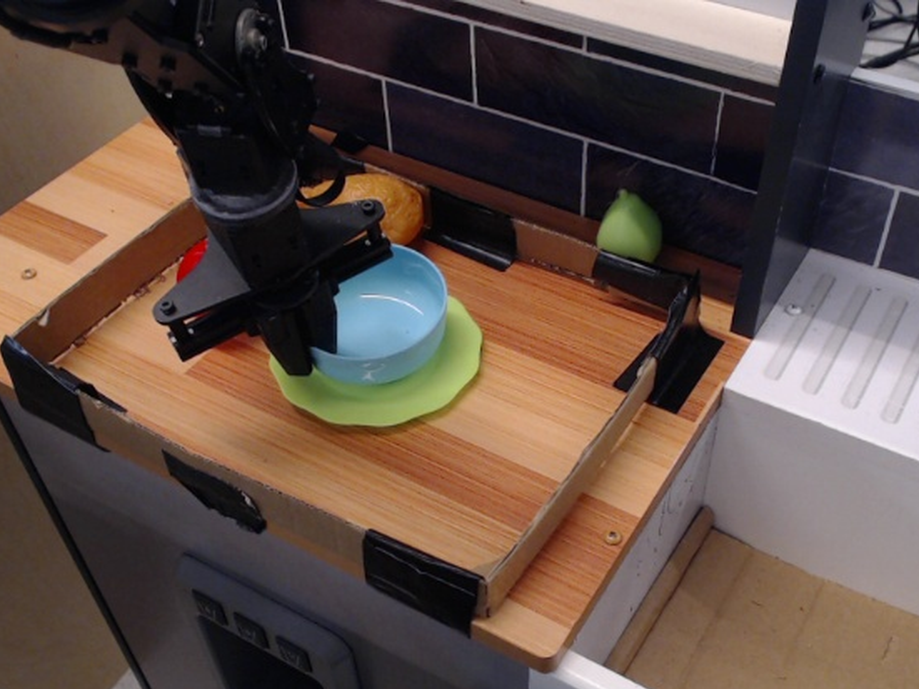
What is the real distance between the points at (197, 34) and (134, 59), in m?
0.02
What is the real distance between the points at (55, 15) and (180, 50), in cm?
4.2
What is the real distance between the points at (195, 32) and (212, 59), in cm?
1.2
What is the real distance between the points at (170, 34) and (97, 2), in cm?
4.4
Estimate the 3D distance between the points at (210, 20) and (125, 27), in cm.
3.6
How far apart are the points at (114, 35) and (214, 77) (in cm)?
3.6
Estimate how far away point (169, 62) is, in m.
0.29
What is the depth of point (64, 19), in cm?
24.5
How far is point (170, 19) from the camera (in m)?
0.29
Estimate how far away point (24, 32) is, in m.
0.28
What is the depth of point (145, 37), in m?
0.28
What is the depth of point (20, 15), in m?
0.25
